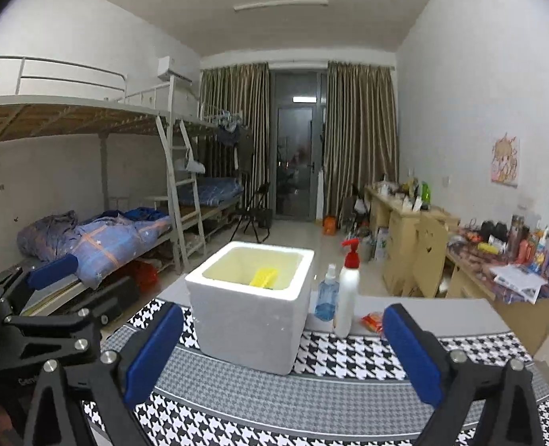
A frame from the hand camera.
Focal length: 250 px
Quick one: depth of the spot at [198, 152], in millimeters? The depth is 4056 millimeters.
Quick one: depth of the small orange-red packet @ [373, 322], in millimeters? The depth is 451 millimeters.
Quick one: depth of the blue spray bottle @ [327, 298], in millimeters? The depth is 491 millimeters.
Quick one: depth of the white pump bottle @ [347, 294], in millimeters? The depth is 411 millimeters.
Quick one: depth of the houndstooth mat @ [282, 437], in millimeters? The depth is 230 millimeters.
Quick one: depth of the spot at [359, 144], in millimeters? The depth is 3546 millimeters.
